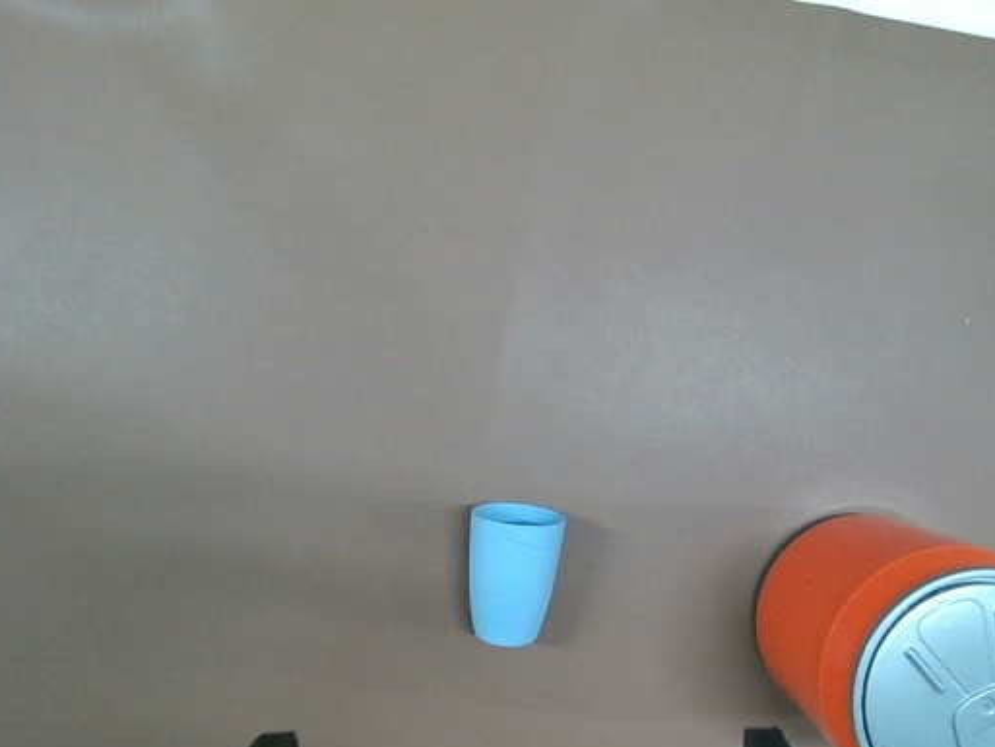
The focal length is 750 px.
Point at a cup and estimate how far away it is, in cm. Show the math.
Pixel: (514, 538)
Edge pixels: (504, 646), (520, 504)
Size in pixels = sqrt((520 - 504)**2 + (646 - 504)**2) = 143 px
Physical size ~ 12.2 cm
Distance = focal length * physical size / size in pixels = 750 * 12.2 / 143 = 64.0 cm
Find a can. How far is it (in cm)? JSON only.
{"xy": [949, 670], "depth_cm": 45.6}
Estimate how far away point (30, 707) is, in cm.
66.1
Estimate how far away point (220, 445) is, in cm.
64.8
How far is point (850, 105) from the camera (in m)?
0.632
